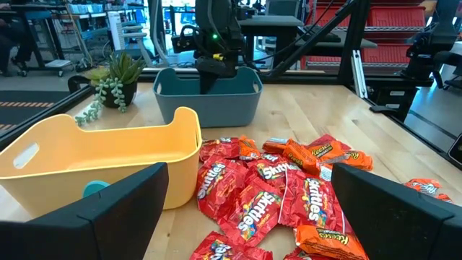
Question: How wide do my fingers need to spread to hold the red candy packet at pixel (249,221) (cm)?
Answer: 4.9 cm

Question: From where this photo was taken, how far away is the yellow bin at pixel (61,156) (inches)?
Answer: 12.7 in

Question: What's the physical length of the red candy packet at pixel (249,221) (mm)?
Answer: 81 mm

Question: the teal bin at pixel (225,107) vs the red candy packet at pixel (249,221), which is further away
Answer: the teal bin

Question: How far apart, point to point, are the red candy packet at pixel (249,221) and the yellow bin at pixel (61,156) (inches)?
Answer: 10.7 in

